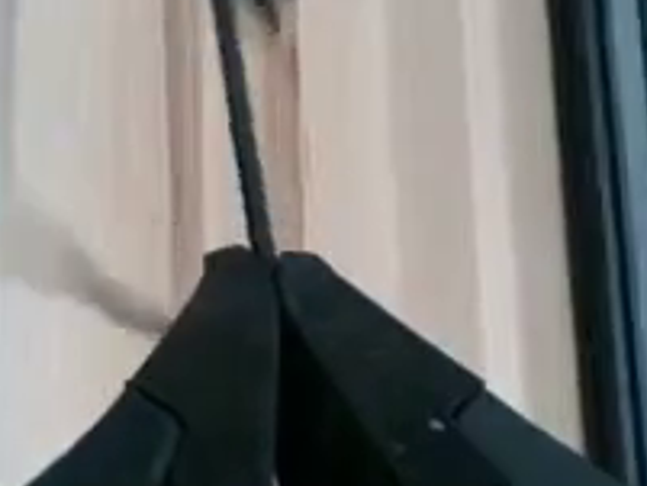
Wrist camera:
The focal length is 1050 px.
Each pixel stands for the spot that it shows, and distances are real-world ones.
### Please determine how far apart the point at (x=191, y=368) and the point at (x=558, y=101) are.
43.3 cm

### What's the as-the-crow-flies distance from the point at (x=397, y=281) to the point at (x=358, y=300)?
33.7 cm

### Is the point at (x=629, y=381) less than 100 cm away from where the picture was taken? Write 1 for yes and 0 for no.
1

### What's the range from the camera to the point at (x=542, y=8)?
49.3 cm

